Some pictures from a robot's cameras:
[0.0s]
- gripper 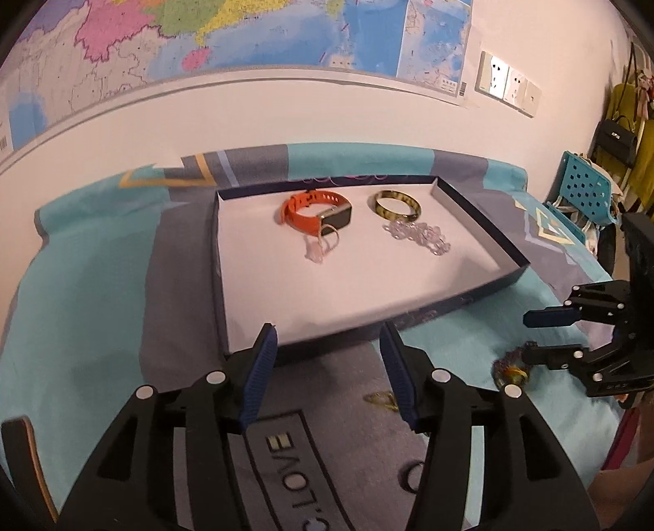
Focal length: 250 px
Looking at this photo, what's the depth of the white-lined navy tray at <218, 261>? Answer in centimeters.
18.2 cm
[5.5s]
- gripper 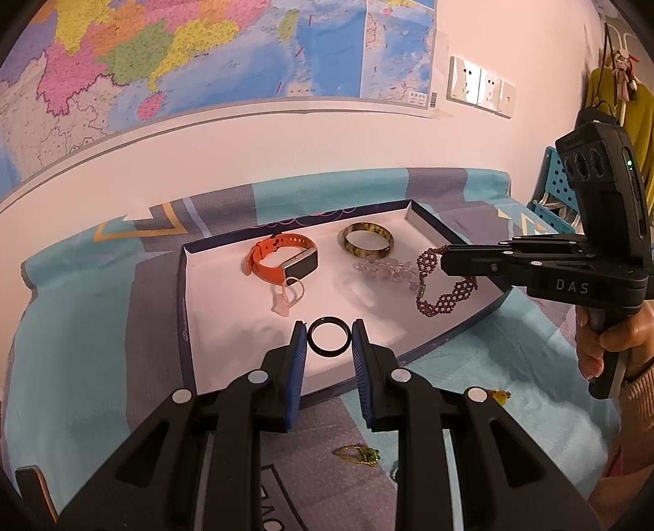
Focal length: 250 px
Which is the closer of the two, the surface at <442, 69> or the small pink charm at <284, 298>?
the small pink charm at <284, 298>
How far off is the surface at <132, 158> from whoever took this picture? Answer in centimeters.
22.8 cm
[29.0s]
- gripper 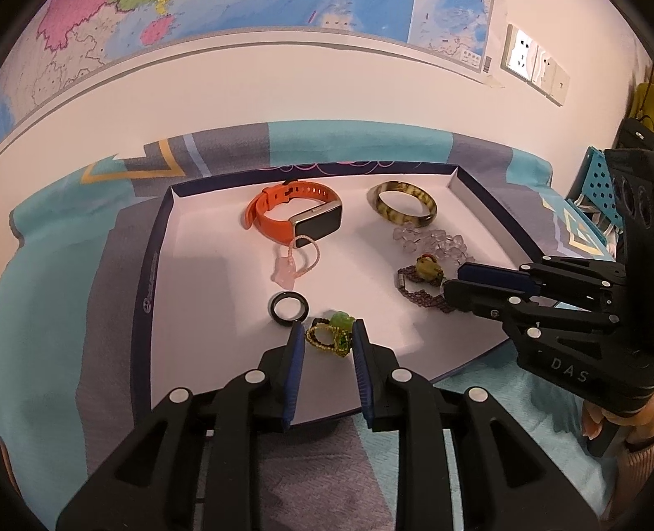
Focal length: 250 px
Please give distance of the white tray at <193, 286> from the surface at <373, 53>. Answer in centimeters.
29.7 cm
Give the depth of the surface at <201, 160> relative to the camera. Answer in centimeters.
23.3 cm
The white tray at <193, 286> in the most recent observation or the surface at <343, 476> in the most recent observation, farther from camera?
the white tray at <193, 286> in the most recent observation
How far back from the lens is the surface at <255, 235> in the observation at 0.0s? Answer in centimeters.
23.9 cm
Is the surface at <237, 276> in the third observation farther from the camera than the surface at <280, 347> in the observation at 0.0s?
yes
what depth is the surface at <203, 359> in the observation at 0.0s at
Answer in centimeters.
14.8 cm
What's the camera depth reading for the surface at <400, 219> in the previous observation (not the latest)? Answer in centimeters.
34.3 cm
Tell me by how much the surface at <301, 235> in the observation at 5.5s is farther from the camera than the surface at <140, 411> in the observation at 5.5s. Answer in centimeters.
14.4 cm
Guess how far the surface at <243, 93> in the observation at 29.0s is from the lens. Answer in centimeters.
21.4 cm
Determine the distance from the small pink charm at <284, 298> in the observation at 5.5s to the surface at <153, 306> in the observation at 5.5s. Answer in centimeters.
13.6 cm
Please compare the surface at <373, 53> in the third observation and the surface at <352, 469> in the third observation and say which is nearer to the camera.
the surface at <352, 469> in the third observation
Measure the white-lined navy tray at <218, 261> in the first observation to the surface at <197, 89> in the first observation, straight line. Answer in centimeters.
23.3 cm
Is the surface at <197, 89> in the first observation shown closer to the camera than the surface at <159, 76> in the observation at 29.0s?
no
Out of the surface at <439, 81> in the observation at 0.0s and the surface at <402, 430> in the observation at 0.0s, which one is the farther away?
the surface at <439, 81> in the observation at 0.0s
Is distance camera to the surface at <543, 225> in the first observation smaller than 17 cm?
no
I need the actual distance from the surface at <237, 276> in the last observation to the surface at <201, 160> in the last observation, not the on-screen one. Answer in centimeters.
16.2 cm
